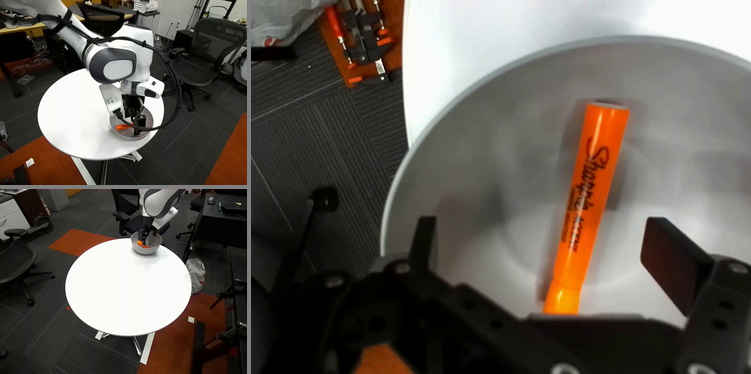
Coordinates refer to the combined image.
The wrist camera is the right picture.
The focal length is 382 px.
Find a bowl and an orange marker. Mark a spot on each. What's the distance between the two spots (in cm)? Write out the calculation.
Bowl: at (464, 151), depth ≈ 17.3 cm
Orange marker: at (588, 197), depth ≈ 18.6 cm
Difference across the image ≈ 6.4 cm
Depth difference = 18.6 - 17.3 = 1.3 cm
Distance = √(difference across the image² + depth difference²) = √(6.4² + 1.3²) = 6.5 cm
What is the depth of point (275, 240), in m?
1.12
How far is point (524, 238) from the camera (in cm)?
21.7
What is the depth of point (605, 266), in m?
0.22
